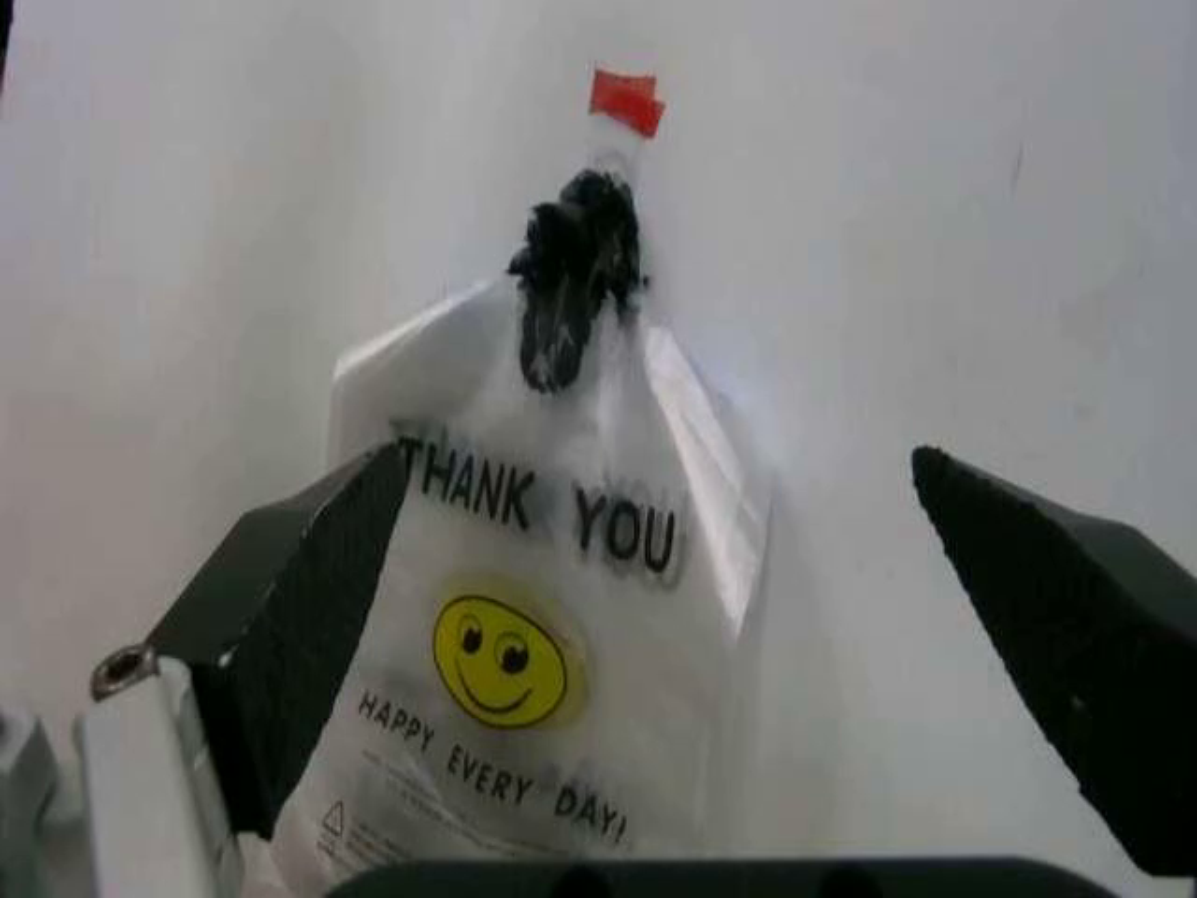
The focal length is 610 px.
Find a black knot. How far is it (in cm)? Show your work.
Location: (571, 274)
Endpoints: (517, 288), (643, 271)
Size in the image = sqrt((643 - 517)^2 + (288 - 271)^2) = 127 px
Physical size: about 8.9 cm
Depth = focal length * physical size / size in the image = 610 * 8.9 / 127 = 42.7 cm
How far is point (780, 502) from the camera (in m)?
0.39
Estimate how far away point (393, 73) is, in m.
0.53
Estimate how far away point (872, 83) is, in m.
0.39
